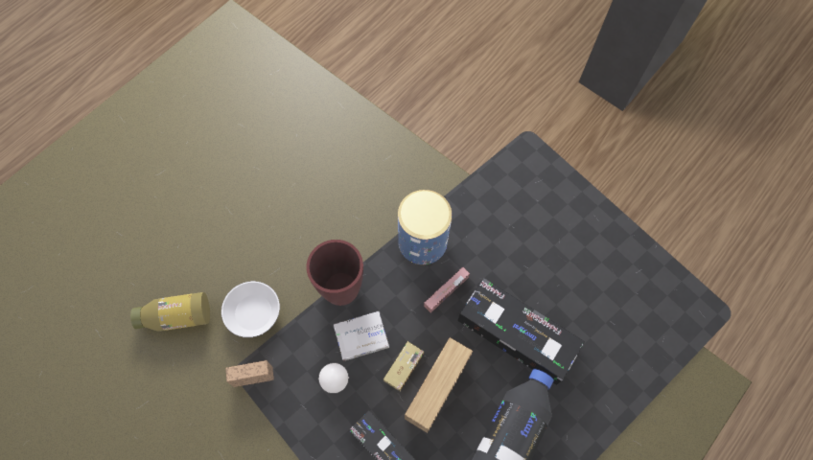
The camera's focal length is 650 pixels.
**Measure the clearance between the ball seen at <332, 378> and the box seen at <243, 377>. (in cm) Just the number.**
7

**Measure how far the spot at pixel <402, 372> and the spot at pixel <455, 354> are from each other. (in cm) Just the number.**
8

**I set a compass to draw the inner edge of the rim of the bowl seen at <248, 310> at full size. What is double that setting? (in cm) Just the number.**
8

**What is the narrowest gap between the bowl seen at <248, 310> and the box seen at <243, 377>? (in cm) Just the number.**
4

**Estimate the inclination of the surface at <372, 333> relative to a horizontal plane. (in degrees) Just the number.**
0

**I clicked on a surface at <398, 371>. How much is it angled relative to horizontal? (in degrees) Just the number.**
0

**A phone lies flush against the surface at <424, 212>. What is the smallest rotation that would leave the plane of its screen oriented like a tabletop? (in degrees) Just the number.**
0

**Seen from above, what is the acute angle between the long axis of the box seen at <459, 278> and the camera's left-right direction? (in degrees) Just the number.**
44

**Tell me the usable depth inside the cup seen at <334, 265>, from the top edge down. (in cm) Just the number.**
10

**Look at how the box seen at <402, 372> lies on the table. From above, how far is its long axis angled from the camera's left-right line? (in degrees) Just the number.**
58

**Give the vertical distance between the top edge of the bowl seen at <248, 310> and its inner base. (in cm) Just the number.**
2

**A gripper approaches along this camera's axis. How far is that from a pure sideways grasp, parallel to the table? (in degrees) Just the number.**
67

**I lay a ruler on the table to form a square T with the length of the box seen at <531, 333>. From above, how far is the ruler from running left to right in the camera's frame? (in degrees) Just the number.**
57

